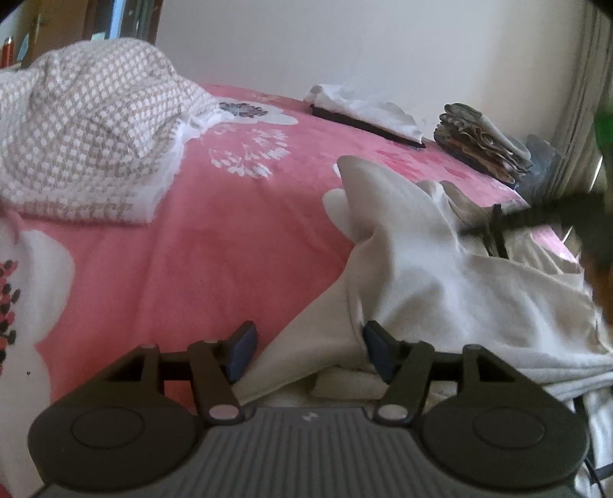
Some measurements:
is the surface at (396, 40) behind the cream garment at (440, 276) depth-wise
Yes or no?
=> yes
What's the distance to the checked blanket at (91, 126) from the camera position in centimetres?
=> 20.7
What depth would a depth sensor at the camera report for the bed at (183, 245) in centimetres?
=> 18.8
what is distance of the surface at (384, 291) to the camera
(in centimetres)
=> 15.9
Camera-to-surface at (72, 367) range in centimetres?
=> 10.2
